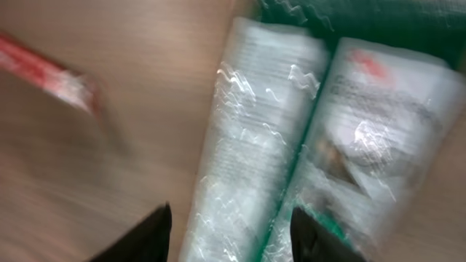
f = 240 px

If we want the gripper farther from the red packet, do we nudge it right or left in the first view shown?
right
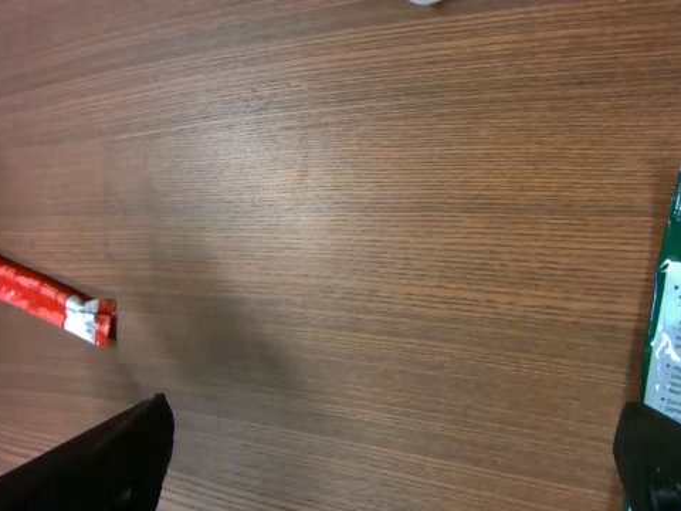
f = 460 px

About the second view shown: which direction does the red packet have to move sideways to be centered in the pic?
right
